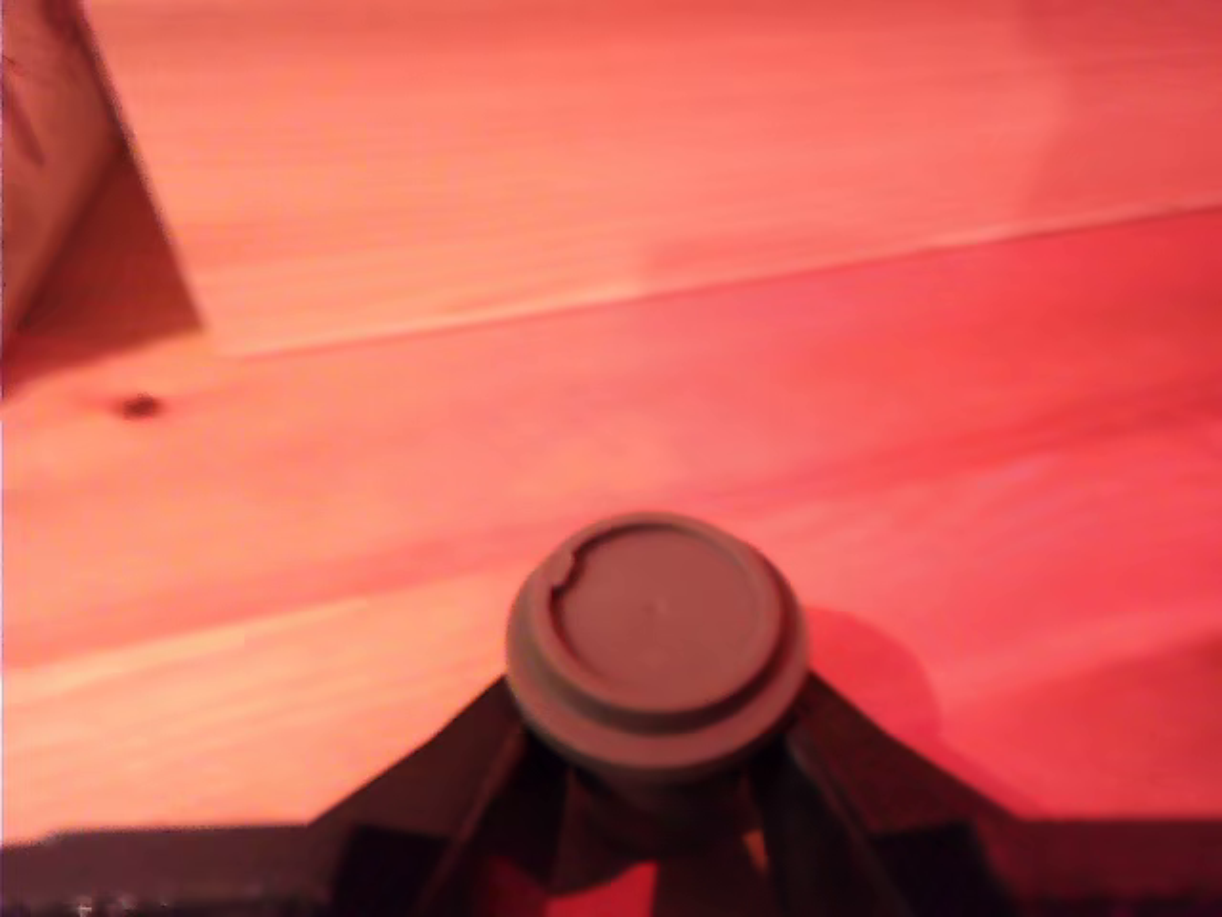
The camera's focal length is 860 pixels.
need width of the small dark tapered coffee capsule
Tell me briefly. Just about 33 mm.
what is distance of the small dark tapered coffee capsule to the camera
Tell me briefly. Approximately 91 mm.
